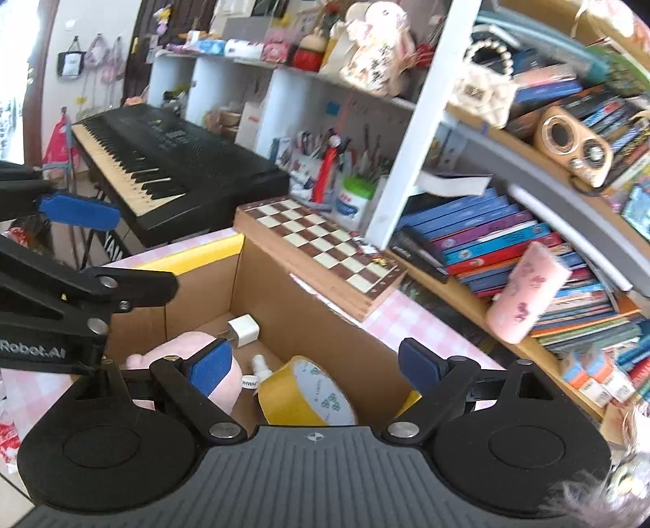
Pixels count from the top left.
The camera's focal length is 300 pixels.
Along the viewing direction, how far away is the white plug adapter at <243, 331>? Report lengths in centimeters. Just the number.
32.4
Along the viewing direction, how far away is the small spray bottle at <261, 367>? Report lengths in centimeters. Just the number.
29.3
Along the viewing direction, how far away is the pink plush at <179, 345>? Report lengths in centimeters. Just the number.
22.3
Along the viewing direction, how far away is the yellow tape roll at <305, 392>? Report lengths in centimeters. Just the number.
22.9
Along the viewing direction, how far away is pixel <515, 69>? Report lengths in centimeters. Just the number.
32.7
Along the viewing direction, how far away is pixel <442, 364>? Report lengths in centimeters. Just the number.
9.2
